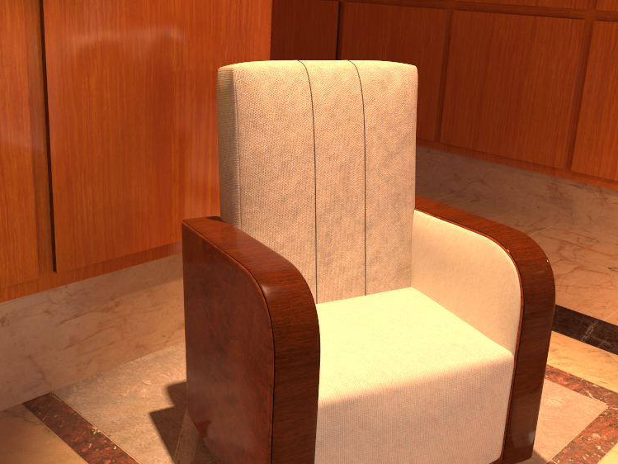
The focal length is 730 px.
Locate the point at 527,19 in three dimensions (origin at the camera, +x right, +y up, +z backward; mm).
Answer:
(1127, 1095, -3721)

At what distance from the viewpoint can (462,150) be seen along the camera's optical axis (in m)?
4.18

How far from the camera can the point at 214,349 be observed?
170 centimetres

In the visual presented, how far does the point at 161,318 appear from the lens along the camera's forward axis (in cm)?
234

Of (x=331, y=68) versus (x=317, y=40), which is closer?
(x=331, y=68)

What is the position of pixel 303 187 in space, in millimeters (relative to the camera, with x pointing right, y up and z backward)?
(-14, 111, -1802)

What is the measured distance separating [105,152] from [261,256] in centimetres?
69

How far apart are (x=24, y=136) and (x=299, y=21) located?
3.29m

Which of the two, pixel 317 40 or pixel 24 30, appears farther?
pixel 317 40

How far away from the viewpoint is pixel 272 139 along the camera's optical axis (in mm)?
1751

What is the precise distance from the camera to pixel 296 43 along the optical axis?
487cm

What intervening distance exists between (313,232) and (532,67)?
2393 millimetres

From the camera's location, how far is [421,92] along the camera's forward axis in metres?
4.27

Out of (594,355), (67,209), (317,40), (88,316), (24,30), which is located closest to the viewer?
(24,30)

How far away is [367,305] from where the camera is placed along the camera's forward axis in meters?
1.85

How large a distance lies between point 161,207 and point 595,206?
8.10 ft

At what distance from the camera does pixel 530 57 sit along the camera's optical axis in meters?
3.76

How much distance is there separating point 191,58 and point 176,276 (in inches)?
27.3

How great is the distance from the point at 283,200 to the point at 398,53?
2781 mm

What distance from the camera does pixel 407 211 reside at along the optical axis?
198 centimetres

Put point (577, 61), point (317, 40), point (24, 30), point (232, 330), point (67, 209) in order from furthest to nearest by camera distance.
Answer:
point (317, 40)
point (577, 61)
point (67, 209)
point (24, 30)
point (232, 330)

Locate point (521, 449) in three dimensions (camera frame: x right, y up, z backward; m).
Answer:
(0.52, -0.54, -1.83)
